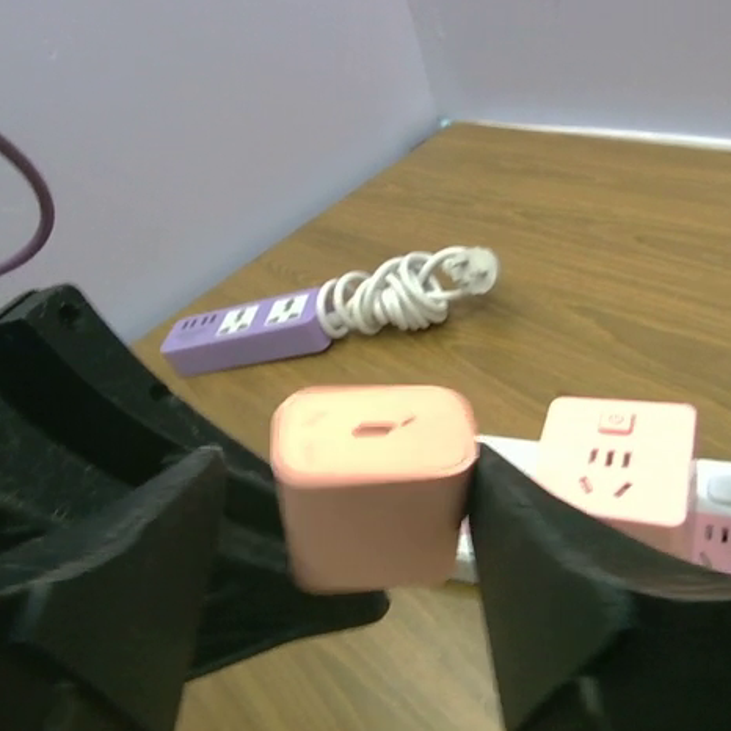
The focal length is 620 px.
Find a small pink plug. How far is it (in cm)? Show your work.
Location: (617, 458)
Opposite edges: (535, 471), (694, 481)
Size in the image = √((694 − 535)² + (481 − 471)²) = 159 px
Real size ≈ 5.7 cm
Depth = focal length × real size / size in the image = 620 × 5.7 / 159 = 22.2 cm
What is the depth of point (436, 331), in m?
0.482
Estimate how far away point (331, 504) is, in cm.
12.5
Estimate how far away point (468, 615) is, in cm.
30.8
